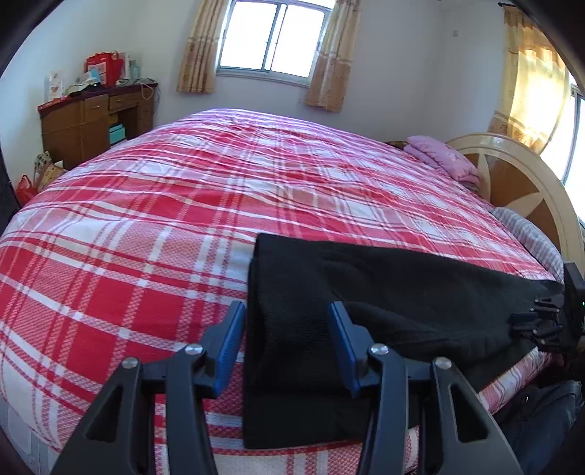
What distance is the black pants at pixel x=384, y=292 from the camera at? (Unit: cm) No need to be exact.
Roughly 17 cm.
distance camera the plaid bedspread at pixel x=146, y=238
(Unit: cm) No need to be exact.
16 cm from the camera.
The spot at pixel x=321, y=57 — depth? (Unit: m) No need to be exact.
Roughly 1.49 m from the viewpoint.
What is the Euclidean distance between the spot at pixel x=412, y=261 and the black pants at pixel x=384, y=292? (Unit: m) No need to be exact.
Close to 0.06 m.
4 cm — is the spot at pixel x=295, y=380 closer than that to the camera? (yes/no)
No.
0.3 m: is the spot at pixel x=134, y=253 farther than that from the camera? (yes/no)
No.
